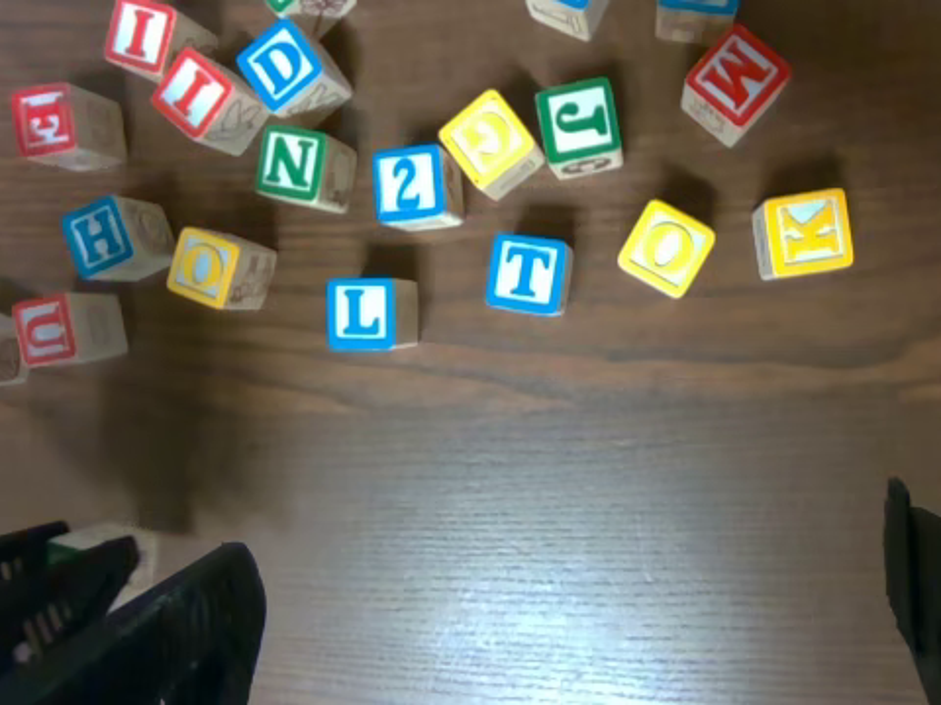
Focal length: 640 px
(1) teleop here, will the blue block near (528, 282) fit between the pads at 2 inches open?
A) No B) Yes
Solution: B)
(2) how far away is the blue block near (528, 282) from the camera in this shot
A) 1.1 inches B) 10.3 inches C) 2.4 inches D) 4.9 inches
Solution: B)
